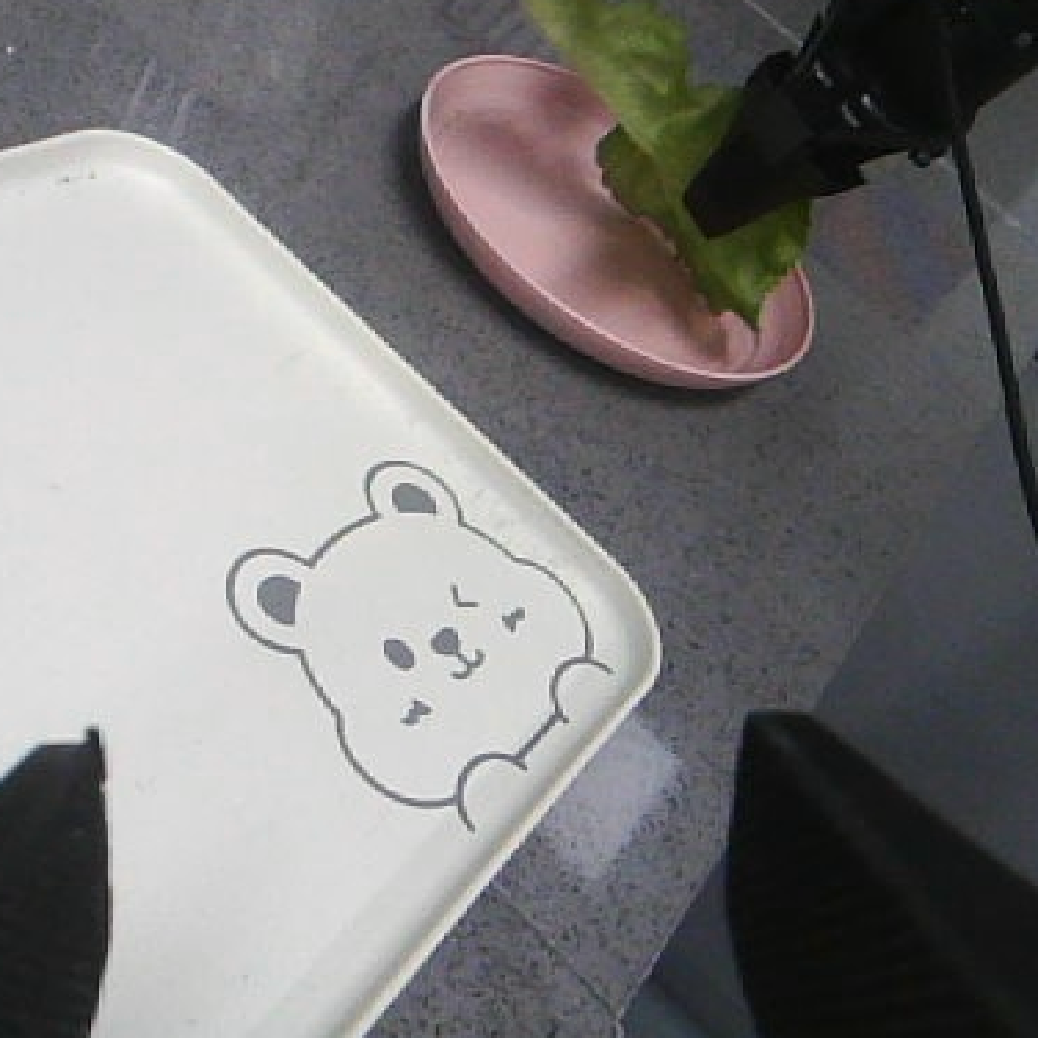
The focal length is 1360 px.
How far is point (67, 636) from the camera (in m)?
0.352
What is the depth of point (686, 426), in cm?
54.8
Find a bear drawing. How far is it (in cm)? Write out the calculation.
Position in the image: (434, 641)
Edges: (322, 549), (535, 746)
Apparent size = √((535 - 322)² + (746 - 549)²) = 290 px
Real size ≈ 8.6 cm
Depth = focal length · real size / apparent size = 1360 · 8.6 / 290 = 40.3 cm
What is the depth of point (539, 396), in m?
0.517
